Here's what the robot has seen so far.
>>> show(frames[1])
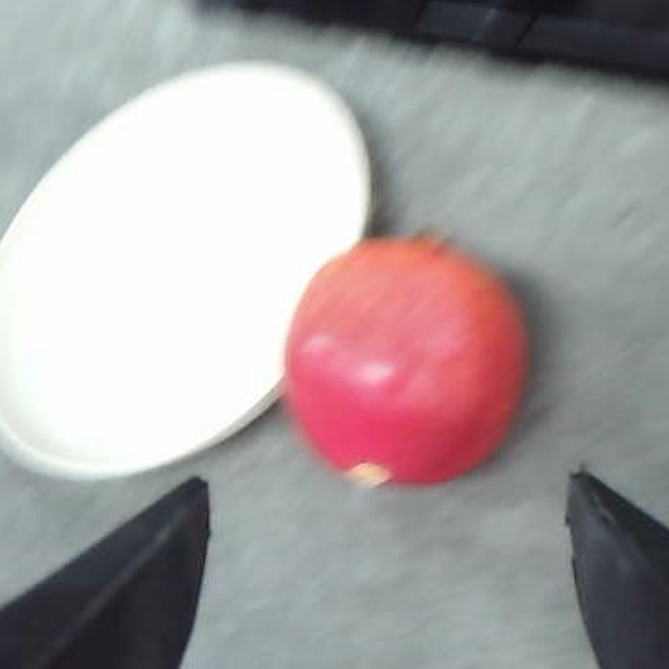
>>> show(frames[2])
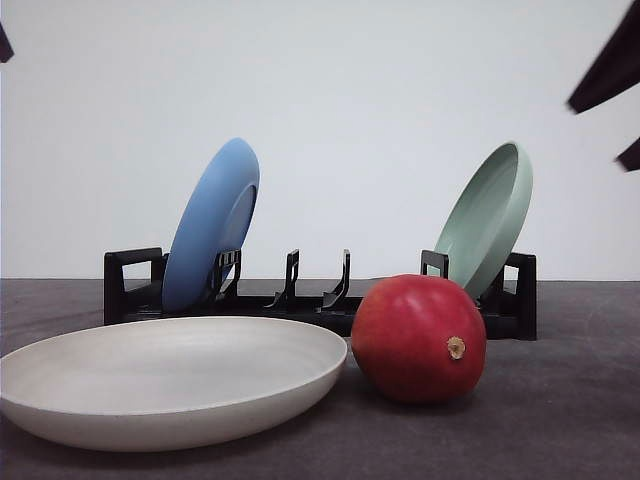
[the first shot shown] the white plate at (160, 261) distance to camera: 0.396 meters
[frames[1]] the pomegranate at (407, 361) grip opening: 0.076 meters
